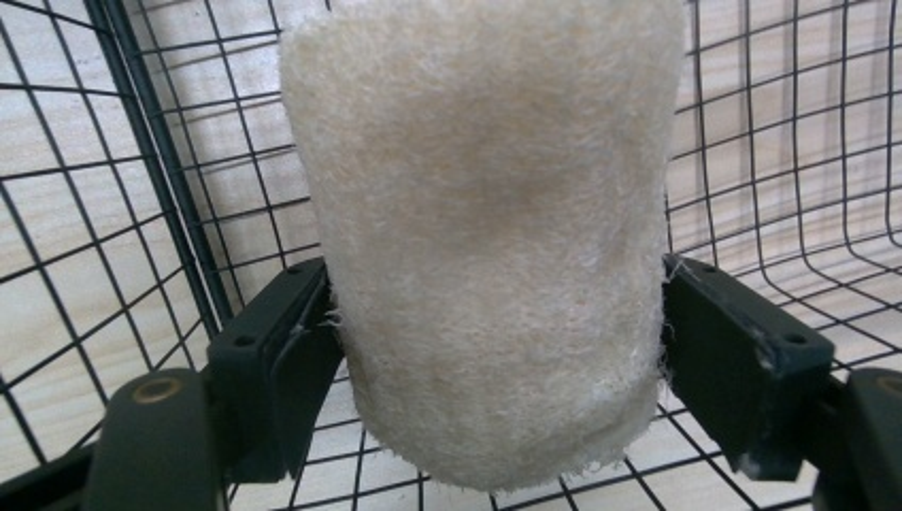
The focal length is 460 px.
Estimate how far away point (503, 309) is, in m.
0.057
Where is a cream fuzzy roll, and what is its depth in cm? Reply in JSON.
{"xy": [479, 111], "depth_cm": 4.8}
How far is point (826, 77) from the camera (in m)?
0.127
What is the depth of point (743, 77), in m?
0.124
